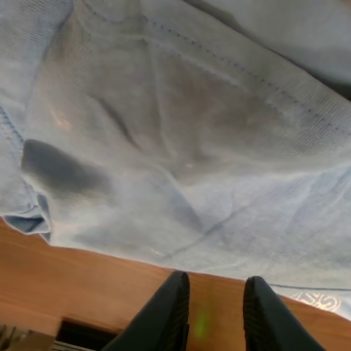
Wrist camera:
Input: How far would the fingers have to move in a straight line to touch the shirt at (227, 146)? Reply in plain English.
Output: Approximately 2.1 inches.
